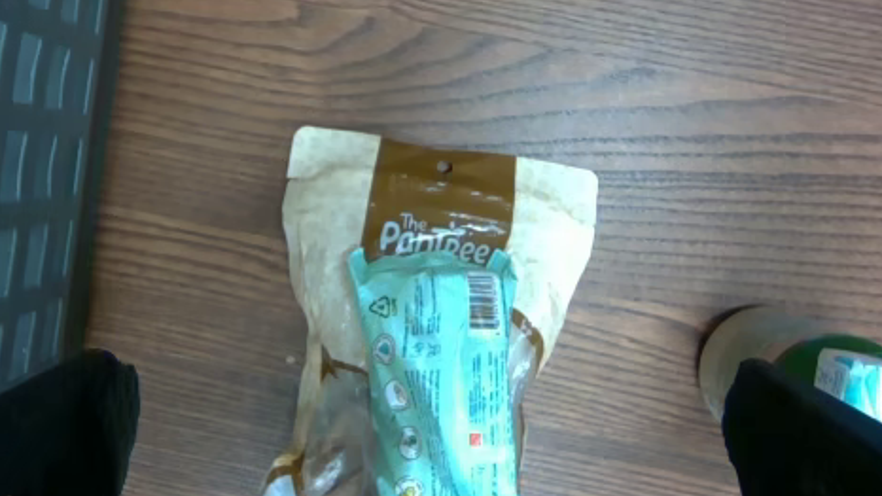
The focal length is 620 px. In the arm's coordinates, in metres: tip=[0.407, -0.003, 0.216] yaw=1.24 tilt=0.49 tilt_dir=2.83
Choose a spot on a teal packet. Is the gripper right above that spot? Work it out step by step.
Teal packet: pixel (436, 301)
Spot straight below the gripper: (424, 261)
Error right in the picture ≈ 0.006 m
Error up in the picture ≈ -0.016 m
Picture right, in the arm's axes = (cos(yaw), sin(yaw)) = (cos(1.24), sin(1.24)) = (0.325, 0.946)
Picture up, in the arm's axes = (-sin(yaw), cos(yaw)) = (-0.946, 0.325)
Move = error right × picture right + error up × picture up = 0.006 × (0.325, 0.946) + (-0.016) × (-0.946, 0.325) = (0.017, 0.000) m
Target = tip + move = (0.407, -0.003) + (0.017, 0.000) = (0.424, -0.003) m
Distance to move = √(0.017² + 0.000²) = 0.017 m
Lined up (within 0.02 m)? 0.017 < 0.02, so yes
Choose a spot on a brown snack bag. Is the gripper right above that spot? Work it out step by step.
Brown snack bag: pixel (394, 197)
Spot straight below the gripper: (424, 261)
Error right in the picture ≈ -0.015 m
Error up in the picture ≈ 0.028 m
Picture right, in the arm's axes = (cos(yaw), sin(yaw)) = (cos(1.24), sin(1.24)) = (0.325, 0.946)
Picture up, in the arm's axes = (-sin(yaw), cos(yaw)) = (-0.946, 0.325)
Move = error right × picture right + error up × picture up = -0.015 × (0.325, 0.946) + 0.028 × (-0.946, 0.325) = (-0.031, -0.005) m
Target = tip + move = (0.407, -0.003) + (-0.031, -0.005) = (0.376, -0.008) m
Distance to move = √((-0.031)² + (-0.005)²) = 0.031 m
Lined up (within 0.02 m)? 0.031 ≥ 0.02, so no
